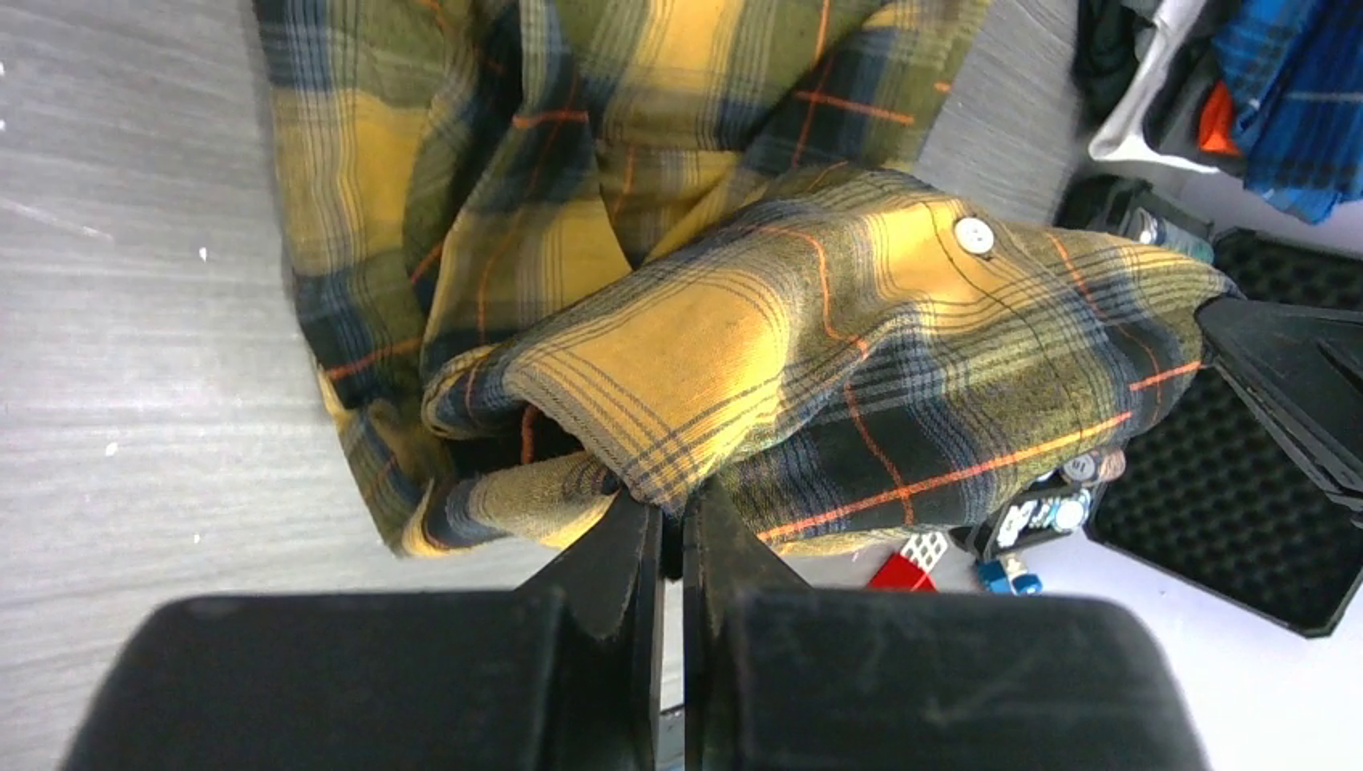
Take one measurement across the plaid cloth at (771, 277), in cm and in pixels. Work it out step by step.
True size ≈ 33.5 cm
Endpoints: (296, 277), (1222, 277)
Apparent size = 1222 − 296 = 926 px
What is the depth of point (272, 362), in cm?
25.0
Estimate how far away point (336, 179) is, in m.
0.219
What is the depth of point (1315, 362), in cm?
24.0
